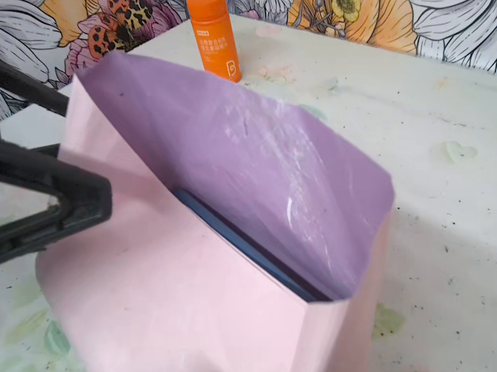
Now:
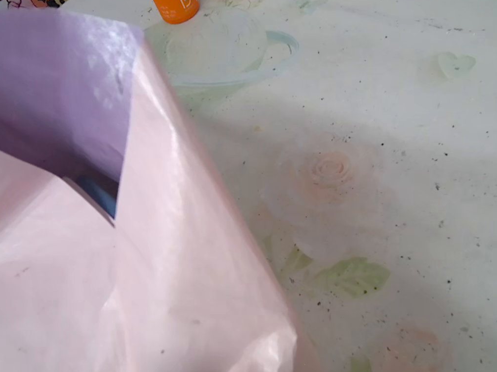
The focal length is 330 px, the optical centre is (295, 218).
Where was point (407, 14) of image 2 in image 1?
[420, 107]
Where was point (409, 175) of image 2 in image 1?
[422, 236]
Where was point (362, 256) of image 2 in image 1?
[379, 302]
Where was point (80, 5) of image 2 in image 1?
hidden
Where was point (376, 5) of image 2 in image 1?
[394, 96]
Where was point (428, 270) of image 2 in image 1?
[439, 320]
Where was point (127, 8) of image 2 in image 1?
hidden
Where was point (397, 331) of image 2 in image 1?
out of view
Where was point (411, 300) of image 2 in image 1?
[424, 346]
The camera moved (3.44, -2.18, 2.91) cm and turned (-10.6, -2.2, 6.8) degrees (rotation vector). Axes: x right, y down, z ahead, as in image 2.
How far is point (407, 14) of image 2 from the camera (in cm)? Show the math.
Same point in image 1: (420, 107)
Lens distortion: small, but non-square pixels can throw off triangulation
Depth by eye ~ 35.9 cm
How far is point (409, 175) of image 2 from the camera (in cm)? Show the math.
Same point in image 1: (422, 236)
Lens distortion: small
Corrected for the turn = (422, 236) rotated by (10.6, 2.2, -6.8) degrees = (436, 158)
Parallax in x = 436 - 409 = 27 px
Pixels from centre = 436 - 295 = 141 px
Depth = (focal length * move right - pixels from centre * move ahead) / parallax = (330 * 3.44 - 141 * 2.91) / 27 = (1135.2 - 410.31) / 27 = 724.89 / 27 = 26.8 cm
